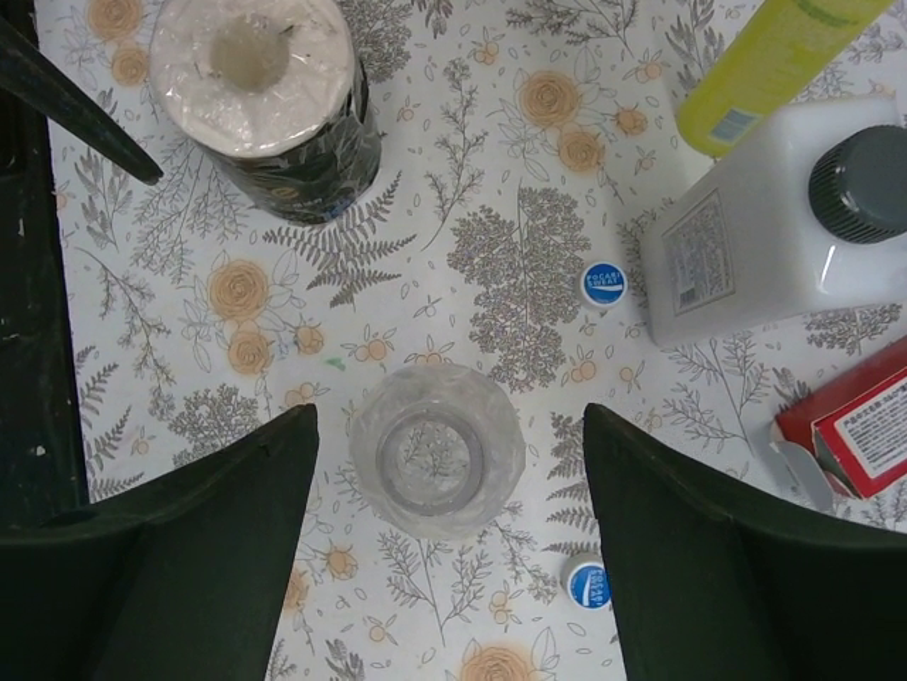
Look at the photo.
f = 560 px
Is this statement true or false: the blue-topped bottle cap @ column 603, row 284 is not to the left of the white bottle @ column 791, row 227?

False.

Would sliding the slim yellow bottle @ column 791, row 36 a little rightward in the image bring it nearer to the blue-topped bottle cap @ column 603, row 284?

No.

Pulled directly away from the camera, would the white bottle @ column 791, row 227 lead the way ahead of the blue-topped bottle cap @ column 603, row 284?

No.

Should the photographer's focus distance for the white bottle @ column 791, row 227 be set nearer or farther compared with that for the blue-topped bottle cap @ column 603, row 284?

Nearer.

